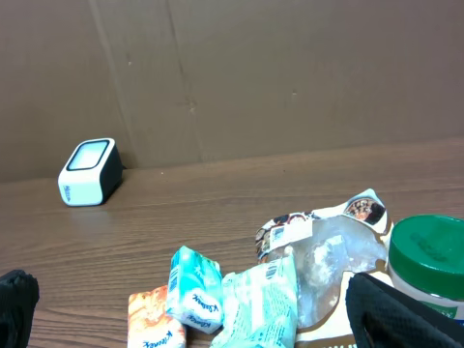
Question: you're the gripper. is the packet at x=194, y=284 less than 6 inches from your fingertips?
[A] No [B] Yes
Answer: A

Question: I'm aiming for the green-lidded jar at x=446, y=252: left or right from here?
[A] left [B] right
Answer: B

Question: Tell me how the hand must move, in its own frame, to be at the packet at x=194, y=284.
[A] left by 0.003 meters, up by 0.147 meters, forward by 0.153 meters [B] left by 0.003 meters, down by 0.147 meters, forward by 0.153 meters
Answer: B

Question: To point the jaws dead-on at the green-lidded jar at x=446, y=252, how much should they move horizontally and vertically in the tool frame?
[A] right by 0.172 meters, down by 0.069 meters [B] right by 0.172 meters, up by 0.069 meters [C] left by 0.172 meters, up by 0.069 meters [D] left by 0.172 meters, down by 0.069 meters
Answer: A

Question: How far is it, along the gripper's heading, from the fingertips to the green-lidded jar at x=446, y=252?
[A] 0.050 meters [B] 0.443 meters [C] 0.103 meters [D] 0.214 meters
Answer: C

